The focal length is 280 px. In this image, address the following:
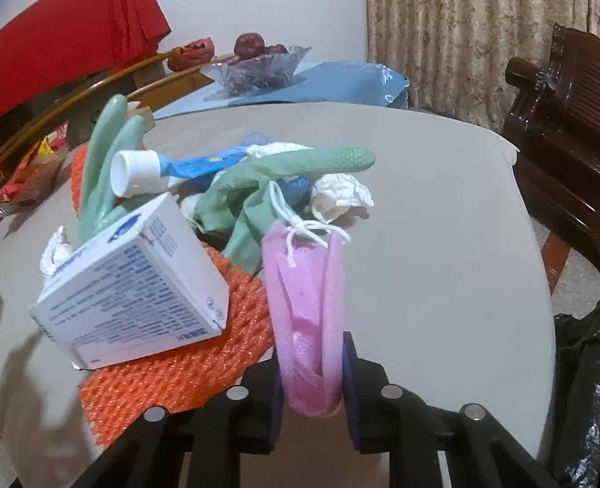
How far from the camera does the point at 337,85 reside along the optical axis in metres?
0.535

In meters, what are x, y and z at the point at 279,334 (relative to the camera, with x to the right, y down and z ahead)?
(-0.008, 0.034, 0.100)

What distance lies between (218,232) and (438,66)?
223.8 centimetres

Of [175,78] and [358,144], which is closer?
[358,144]

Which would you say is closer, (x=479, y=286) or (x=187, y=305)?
(x=187, y=305)

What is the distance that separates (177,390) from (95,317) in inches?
2.13

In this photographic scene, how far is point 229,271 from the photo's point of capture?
0.452 feet

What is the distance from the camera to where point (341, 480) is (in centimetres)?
8.3

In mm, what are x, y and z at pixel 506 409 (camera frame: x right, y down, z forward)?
(100, 78, 88)

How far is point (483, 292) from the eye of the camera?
13.9cm

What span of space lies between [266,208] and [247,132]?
10.12 inches

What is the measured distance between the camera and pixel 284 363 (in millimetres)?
94

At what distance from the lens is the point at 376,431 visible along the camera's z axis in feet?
0.197

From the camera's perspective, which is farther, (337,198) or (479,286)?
(337,198)

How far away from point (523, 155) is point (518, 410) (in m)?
1.158

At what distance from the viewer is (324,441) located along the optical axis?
9.7 centimetres

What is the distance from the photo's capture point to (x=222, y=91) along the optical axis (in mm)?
668

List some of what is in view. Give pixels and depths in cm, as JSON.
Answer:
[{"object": "pink mask", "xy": [305, 318], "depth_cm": 10.3}, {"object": "round desk", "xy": [439, 215], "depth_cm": 19.2}]
